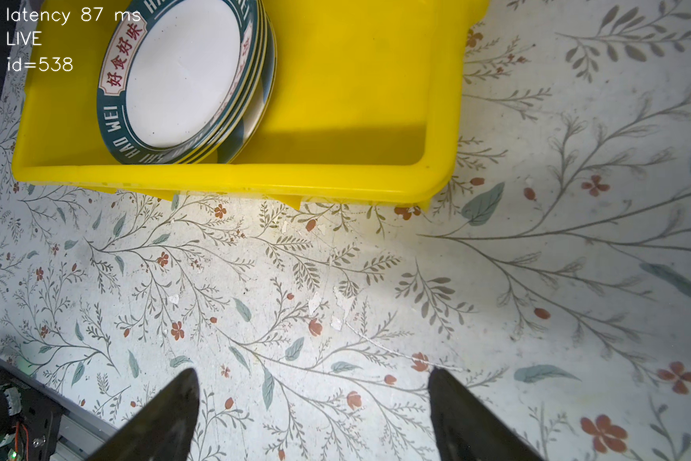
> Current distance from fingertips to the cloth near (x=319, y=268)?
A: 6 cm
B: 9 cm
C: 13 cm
C
